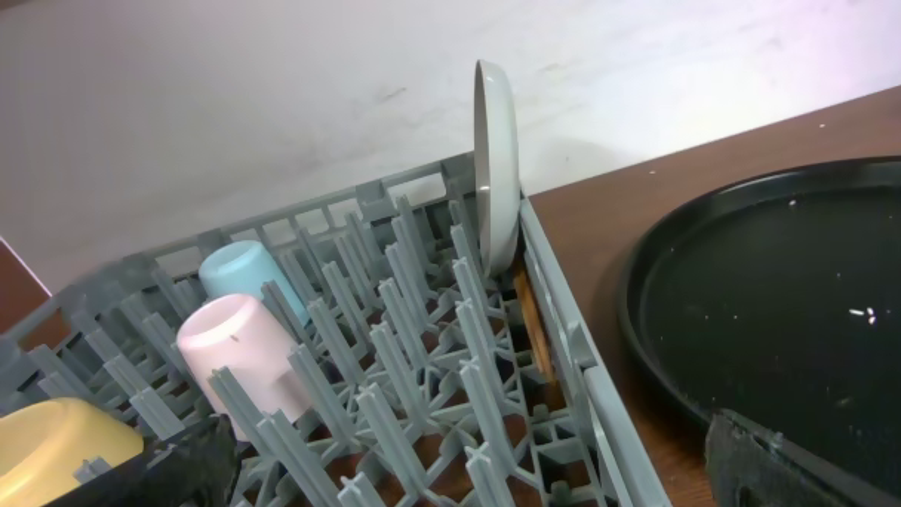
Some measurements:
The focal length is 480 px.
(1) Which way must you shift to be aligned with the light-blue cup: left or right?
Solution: left
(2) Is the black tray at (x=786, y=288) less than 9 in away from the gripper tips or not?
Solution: no
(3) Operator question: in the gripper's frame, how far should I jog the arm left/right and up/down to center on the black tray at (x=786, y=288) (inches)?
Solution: 9.0 in right; 3.7 in down
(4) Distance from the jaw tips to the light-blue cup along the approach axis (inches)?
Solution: 11.2 in
